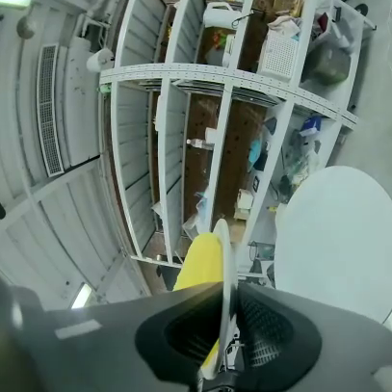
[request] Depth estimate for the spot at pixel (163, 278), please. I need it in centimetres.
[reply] Estimated at 233.8 centimetres.
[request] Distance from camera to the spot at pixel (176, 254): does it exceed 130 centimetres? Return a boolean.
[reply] true
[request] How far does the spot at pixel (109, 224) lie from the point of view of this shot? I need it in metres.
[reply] Roughly 2.626 metres from the viewpoint.
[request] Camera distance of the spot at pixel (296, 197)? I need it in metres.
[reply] Approximately 0.438 metres.
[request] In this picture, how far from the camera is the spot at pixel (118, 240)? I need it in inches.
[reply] Estimated at 101.3 inches.
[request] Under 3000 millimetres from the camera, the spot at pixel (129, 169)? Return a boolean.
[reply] true
